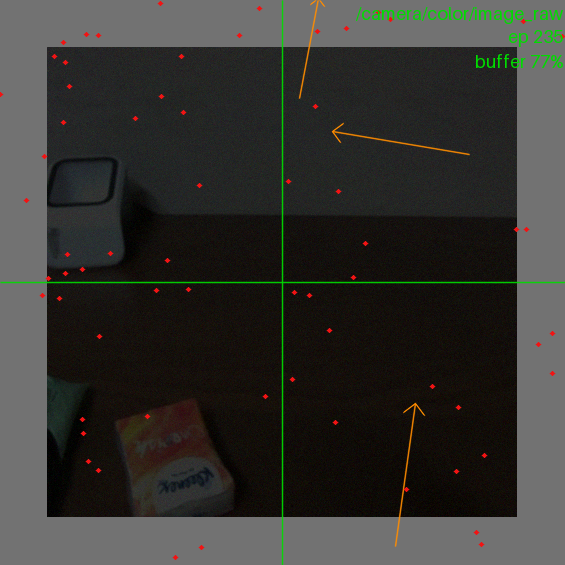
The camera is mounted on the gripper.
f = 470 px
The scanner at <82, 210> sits 0.433 m from the gripper's fingertips.
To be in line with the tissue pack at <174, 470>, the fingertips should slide 0.061 m to the left.
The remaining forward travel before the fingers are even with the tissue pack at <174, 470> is 0.114 m.
